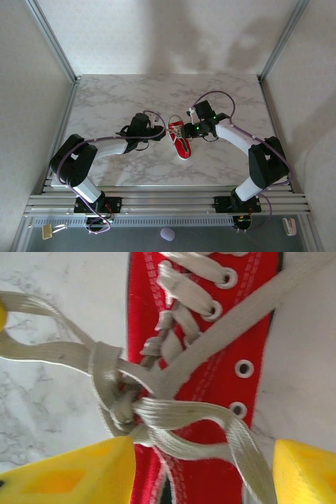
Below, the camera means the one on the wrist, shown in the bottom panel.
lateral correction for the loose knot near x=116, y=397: left
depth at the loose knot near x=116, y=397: 11.6 centimeters
